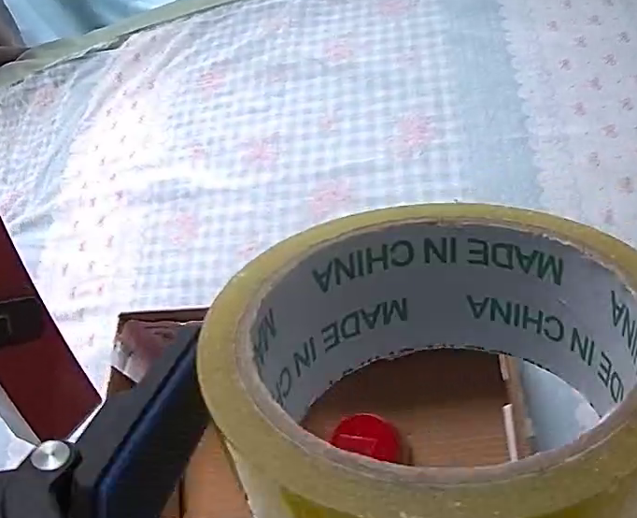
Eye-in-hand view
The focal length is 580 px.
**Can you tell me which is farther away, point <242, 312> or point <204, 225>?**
point <204, 225>

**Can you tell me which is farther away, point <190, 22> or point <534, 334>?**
point <190, 22>

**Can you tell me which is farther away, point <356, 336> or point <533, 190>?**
point <533, 190>

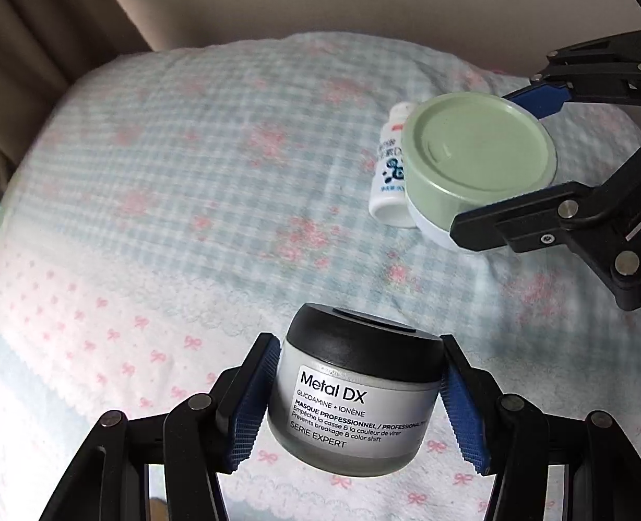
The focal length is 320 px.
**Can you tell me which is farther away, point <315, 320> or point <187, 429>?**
point <315, 320>

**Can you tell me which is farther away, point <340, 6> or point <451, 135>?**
point <340, 6>

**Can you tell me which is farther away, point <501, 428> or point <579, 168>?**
point <579, 168>

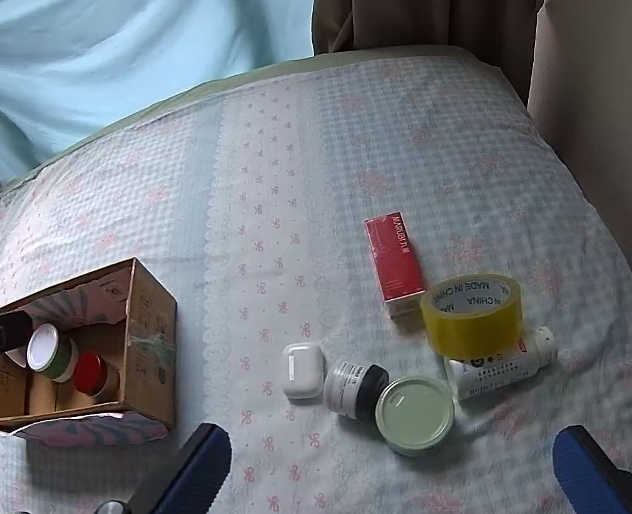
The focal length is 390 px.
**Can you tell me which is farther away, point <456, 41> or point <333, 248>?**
point <456, 41>

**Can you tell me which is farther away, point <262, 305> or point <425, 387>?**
point <262, 305>

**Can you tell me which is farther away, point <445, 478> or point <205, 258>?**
point <205, 258>

